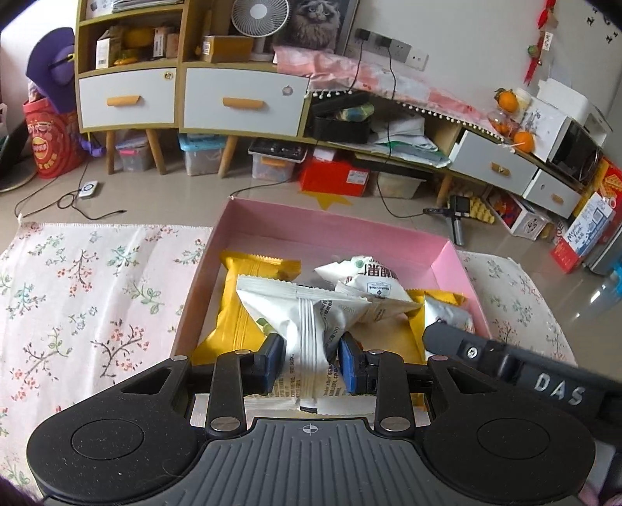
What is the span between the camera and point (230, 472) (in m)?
0.04

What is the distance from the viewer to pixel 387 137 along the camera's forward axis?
87.9 cm

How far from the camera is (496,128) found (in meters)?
0.98

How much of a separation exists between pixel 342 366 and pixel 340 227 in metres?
0.20

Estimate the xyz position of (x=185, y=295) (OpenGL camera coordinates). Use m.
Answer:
(-0.113, -0.023, -0.242)

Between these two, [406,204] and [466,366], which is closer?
[466,366]

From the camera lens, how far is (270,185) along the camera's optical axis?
0.98 metres

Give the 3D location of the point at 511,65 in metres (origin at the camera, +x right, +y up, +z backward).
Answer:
(0.909, 0.928, -0.835)

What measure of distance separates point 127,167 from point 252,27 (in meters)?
0.65

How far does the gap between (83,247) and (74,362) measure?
0.445 feet

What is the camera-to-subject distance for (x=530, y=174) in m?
0.95

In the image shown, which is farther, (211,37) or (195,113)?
(195,113)

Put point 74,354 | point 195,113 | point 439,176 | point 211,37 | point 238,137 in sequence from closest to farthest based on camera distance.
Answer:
point 74,354 → point 211,37 → point 195,113 → point 238,137 → point 439,176

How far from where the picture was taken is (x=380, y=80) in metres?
0.75

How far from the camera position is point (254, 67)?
66.3cm

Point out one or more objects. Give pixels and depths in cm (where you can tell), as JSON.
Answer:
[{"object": "red box", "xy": [334, 177], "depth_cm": 96.8}, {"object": "floral cloth", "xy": [77, 295], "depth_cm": 20.8}, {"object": "yellow packet", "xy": [237, 306]}, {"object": "white snack packet", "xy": [307, 323], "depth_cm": 13.0}, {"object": "pink box", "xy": [329, 230], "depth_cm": 30.8}]

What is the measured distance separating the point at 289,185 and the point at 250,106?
32.9 cm

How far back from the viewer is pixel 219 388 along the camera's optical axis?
75mm
